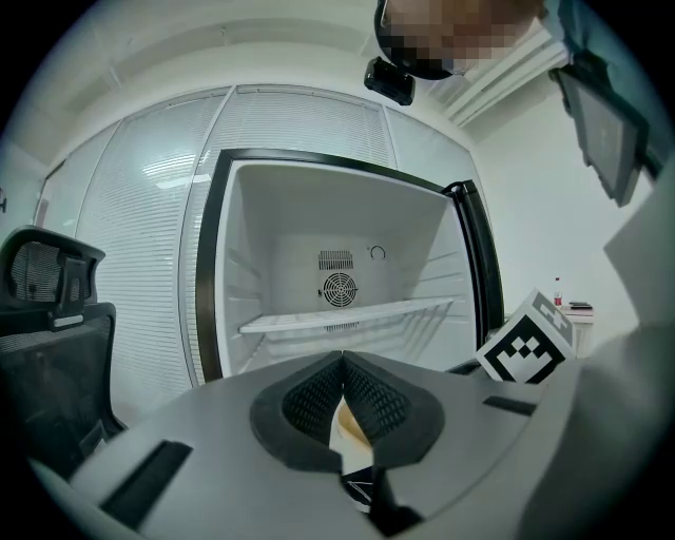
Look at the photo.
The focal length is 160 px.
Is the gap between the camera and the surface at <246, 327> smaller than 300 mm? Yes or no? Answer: Yes
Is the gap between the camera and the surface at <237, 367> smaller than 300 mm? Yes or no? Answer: Yes
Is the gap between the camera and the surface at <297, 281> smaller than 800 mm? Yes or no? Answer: Yes
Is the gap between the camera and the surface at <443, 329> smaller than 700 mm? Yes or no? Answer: Yes
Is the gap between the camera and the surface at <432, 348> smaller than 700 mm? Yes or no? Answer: Yes
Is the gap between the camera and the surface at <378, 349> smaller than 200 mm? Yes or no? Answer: No
